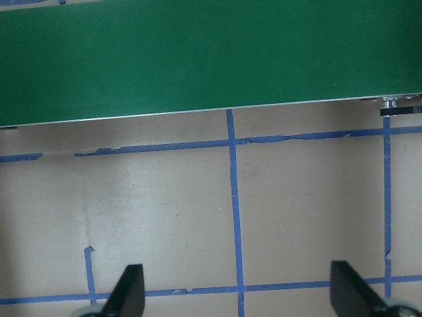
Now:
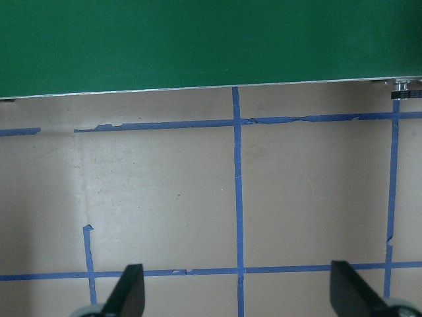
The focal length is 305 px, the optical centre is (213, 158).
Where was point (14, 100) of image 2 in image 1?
[16, 127]
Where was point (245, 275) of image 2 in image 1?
[245, 293]
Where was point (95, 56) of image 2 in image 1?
[94, 84]
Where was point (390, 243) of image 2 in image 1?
[388, 257]
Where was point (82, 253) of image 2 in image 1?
[84, 275]
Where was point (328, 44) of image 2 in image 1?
[316, 66]
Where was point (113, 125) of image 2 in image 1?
[112, 149]
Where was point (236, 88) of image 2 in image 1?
[230, 110]
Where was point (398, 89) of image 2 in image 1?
[387, 106]
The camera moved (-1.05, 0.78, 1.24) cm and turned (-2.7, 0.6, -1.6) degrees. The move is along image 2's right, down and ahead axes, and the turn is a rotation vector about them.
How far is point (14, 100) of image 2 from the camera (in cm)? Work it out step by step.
Same point in image 1: (16, 127)
Lens distortion: small
Without the rotation = (16, 127) rotated by (2.7, -0.6, 1.6) degrees = (11, 107)
Parallax in y = 107 - 100 = 7 px, too small to triangulate
Depth by eye ≈ 46.1 cm
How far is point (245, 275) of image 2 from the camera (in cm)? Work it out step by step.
Same point in image 1: (245, 293)
Lens distortion: small
Without the rotation = (245, 293) rotated by (2.7, -0.6, 1.6) degrees = (238, 277)
Parallax in x = 238 - 245 = -7 px, too small to triangulate
Depth by eye ≈ 49.6 cm
